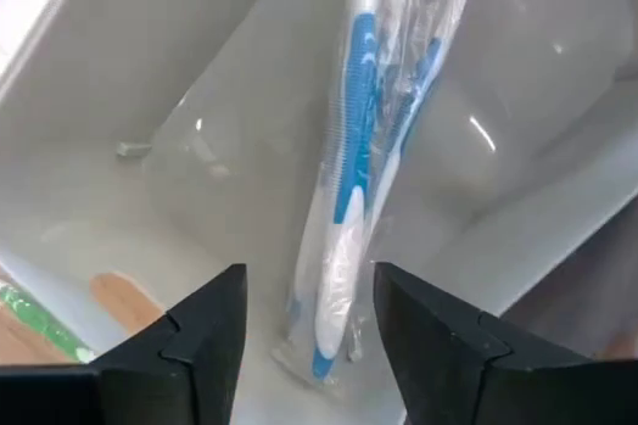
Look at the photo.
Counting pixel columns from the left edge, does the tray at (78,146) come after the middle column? no
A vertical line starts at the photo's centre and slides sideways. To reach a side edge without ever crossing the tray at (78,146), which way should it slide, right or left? right
